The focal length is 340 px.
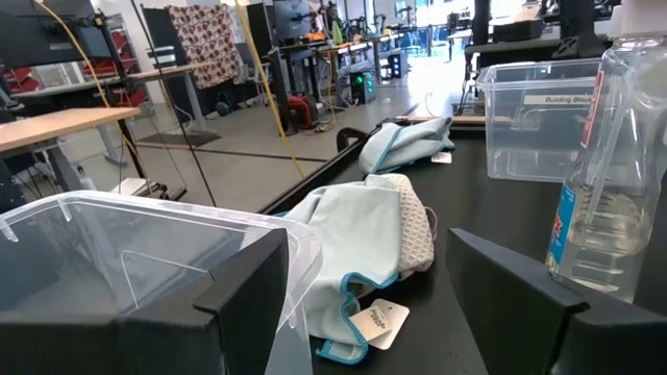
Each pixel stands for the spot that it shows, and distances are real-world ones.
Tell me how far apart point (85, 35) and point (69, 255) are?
2.123 m

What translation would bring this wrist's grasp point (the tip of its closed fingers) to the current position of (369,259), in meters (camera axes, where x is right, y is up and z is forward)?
(0.020, -0.044, 0.200)

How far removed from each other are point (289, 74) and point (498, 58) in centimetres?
288.1

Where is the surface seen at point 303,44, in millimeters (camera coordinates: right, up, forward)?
(-341, 1536, 3519)

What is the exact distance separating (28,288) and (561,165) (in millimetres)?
612

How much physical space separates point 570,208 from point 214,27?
14.998ft

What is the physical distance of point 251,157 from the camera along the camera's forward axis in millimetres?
3140

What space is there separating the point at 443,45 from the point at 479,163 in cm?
431.7

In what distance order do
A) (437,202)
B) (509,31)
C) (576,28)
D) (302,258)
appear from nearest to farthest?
(302,258), (437,202), (576,28), (509,31)

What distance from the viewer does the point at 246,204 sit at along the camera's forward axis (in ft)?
7.541

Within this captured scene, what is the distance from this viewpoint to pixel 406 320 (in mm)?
302

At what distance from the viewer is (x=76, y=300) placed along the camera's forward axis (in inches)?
11.34

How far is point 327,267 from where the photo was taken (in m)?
0.286

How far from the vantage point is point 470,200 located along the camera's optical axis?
47.6cm

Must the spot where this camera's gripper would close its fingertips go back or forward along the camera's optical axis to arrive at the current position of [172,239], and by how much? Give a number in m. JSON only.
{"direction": "forward", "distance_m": 0.116}

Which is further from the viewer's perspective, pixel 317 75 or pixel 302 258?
pixel 317 75

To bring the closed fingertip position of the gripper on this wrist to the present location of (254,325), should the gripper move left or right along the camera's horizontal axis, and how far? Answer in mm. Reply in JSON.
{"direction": "left", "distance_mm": 28}

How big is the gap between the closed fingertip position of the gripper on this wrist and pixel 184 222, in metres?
0.148

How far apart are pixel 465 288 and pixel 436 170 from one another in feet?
1.681

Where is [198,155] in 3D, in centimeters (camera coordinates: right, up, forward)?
(-139.6, 35.9, 340.9)

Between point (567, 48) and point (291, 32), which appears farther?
point (291, 32)

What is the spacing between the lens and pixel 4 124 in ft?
4.826

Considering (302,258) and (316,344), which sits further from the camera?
(316,344)

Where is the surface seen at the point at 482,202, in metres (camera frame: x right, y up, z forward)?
(0.201, -0.016, 0.465)

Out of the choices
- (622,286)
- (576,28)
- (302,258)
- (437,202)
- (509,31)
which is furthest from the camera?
(509,31)

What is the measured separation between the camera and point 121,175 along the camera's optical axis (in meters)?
2.835

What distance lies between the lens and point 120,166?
2.883m
